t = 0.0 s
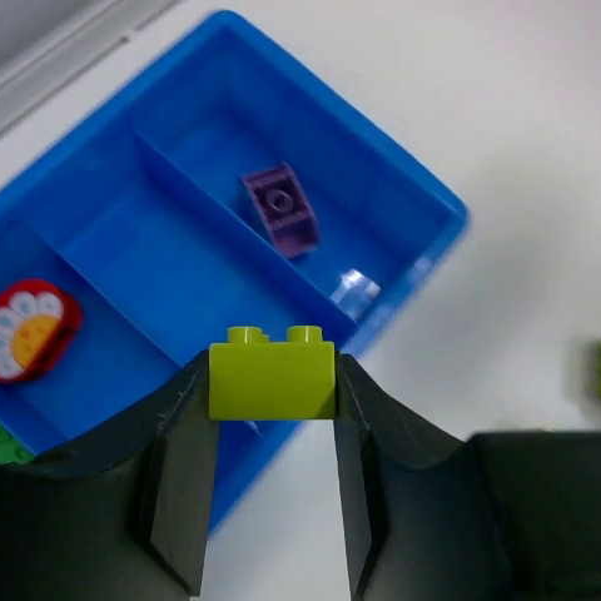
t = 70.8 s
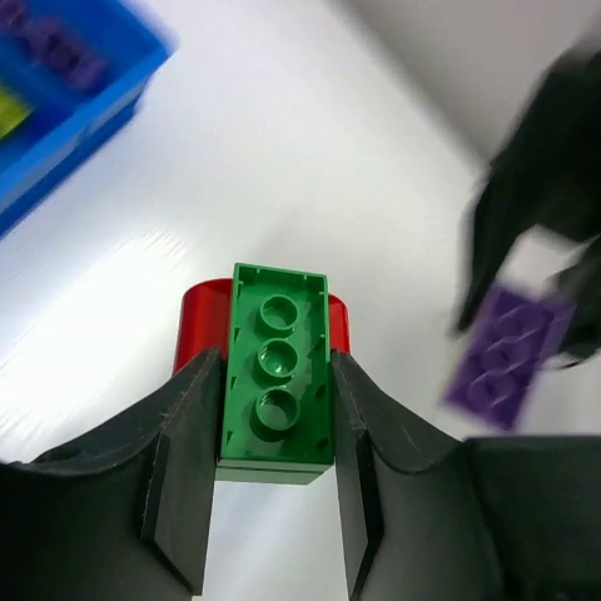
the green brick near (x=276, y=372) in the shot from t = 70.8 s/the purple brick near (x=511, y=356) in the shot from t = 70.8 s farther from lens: The purple brick.
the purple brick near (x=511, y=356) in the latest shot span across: 2.8 centimeters.
